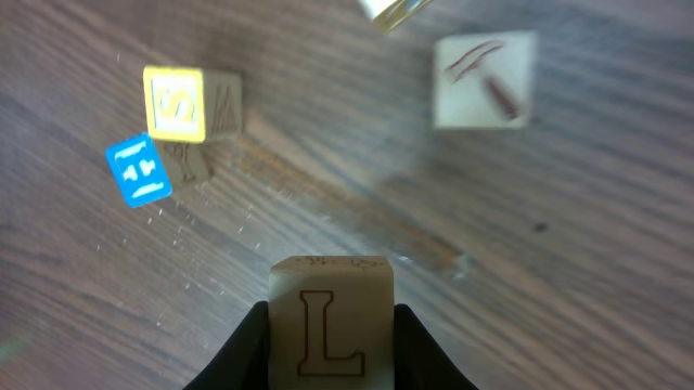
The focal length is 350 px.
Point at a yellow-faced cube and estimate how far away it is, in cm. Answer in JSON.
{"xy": [191, 95], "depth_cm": 14.9}
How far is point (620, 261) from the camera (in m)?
0.146
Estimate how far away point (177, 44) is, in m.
0.178
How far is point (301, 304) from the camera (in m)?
0.085
